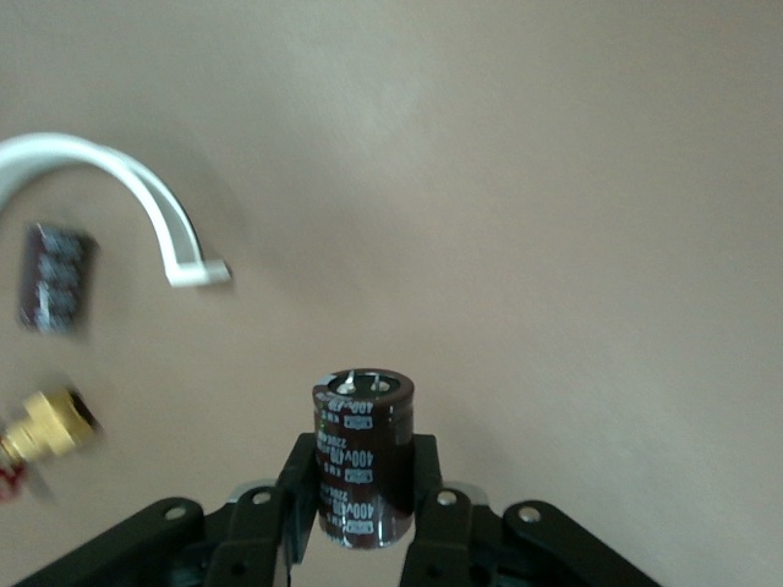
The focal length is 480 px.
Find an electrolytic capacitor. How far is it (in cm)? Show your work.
Location: (362, 459)
Edge pixels: (363, 368), (363, 549)
Apparent span = 549 - 368 = 181 px
Real span: about 5.2 cm
Distance from the camera = focal length * real span / apparent span = 480 * 5.2 / 181 = 13.8 cm
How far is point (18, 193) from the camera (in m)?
0.302
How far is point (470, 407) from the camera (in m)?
0.282
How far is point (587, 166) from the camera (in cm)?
26.0
